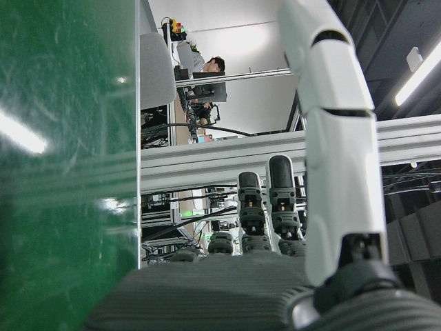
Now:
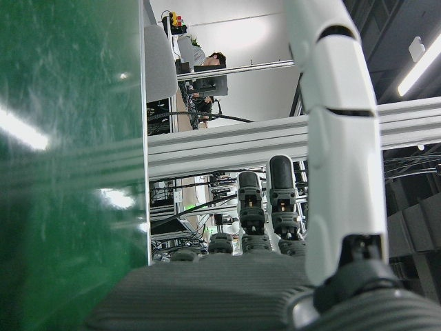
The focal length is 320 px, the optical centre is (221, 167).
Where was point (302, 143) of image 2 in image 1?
[300, 159]
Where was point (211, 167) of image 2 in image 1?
[207, 182]
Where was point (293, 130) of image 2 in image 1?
[289, 146]
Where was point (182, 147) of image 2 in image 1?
[178, 161]
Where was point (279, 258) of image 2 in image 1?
on the gripper
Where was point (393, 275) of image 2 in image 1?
on the gripper
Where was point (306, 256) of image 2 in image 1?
on the gripper
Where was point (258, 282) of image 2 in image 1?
on the gripper
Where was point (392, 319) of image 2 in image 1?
on the gripper
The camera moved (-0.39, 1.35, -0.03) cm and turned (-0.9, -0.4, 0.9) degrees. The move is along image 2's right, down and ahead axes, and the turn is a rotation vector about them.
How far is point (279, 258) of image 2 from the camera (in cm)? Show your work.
Match in image 1: it moves with the camera, so can't triangulate
Depth ≈ 10.4 cm
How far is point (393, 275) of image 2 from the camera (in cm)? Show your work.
Match in image 1: it moves with the camera, so can't triangulate
Depth ≈ 6.8 cm
